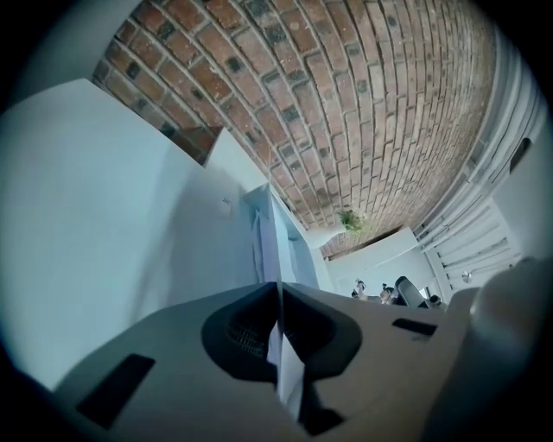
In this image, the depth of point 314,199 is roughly 654 millimeters.
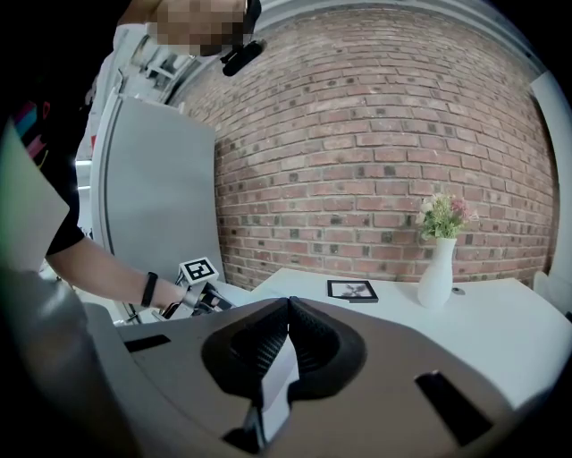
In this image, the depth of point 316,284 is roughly 495 millimeters.
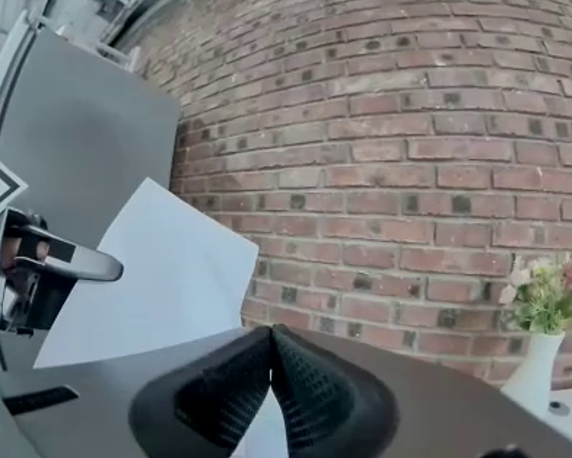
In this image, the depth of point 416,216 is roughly 450 millimeters.
